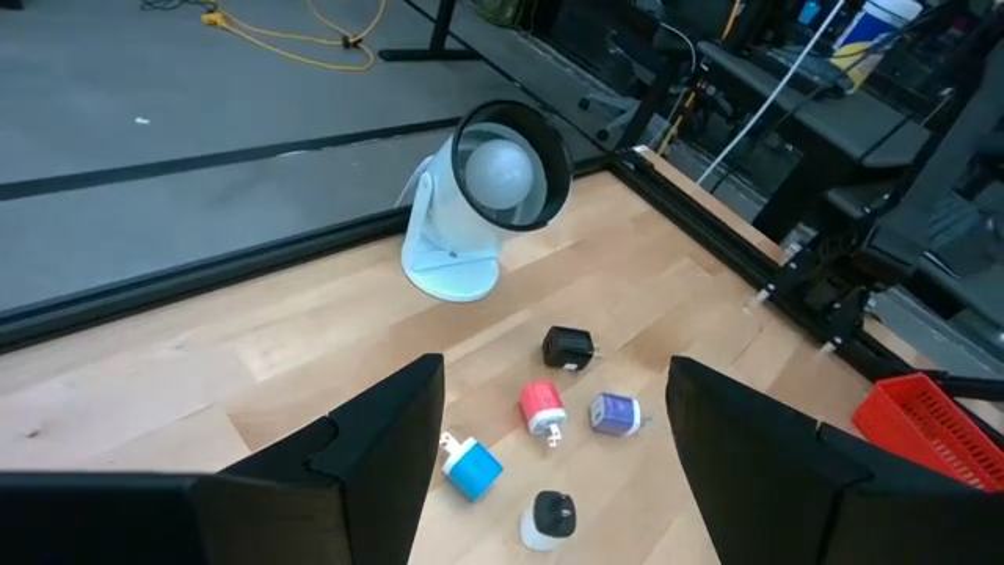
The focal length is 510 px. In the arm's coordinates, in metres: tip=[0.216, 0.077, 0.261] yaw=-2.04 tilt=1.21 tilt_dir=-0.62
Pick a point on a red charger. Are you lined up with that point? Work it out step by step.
Red charger: pixel (542, 405)
Where the gripper would land, going straight down: below the picture
Gap right in the picture ≈ 0.117 m
Gap up in the picture ≈ 0.180 m
Picture right, in the arm's axes = (cos(yaw), sin(yaw)) = (cos(-2.04), sin(-2.04)) = (-0.452, -0.892)
Picture up, in the arm's axes = (-sin(yaw), cos(yaw)) = (0.892, -0.452)
Move = gap right × picture right + gap up × picture up = 0.117 × (-0.452, -0.892) + 0.180 × (0.892, -0.452) = (0.108, -0.186) m
Goal = tip + move = (0.216, 0.077) + (0.108, -0.186) = (0.324, -0.109) m
Distance to move = √(0.108² + (-0.186)²) = 0.215 m
Lined up (within 0.02 m)? 0.215 ≥ 0.02, so no
